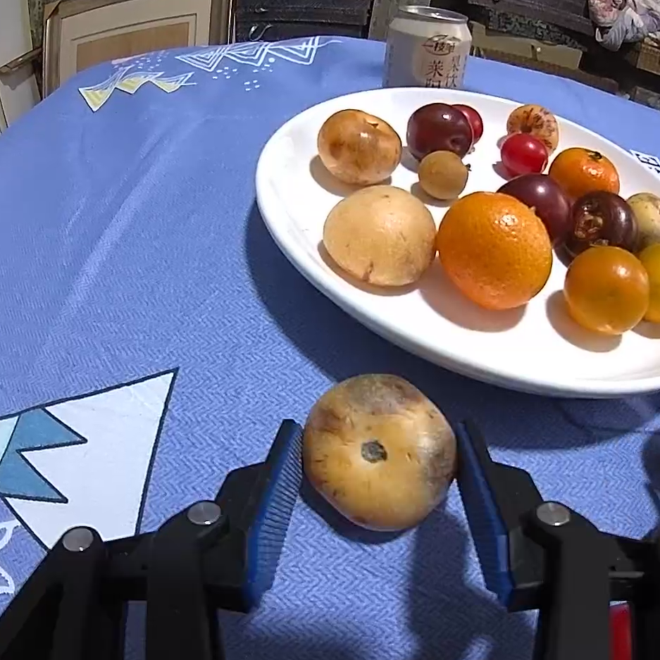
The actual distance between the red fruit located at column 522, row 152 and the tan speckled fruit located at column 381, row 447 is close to 8.3 in.
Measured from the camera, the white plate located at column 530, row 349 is 6.5 in away.
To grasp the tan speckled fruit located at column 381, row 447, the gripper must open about 1.7 in.
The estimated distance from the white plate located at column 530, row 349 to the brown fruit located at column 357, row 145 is 5.0 in.
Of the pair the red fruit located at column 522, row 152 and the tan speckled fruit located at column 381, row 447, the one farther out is the red fruit.
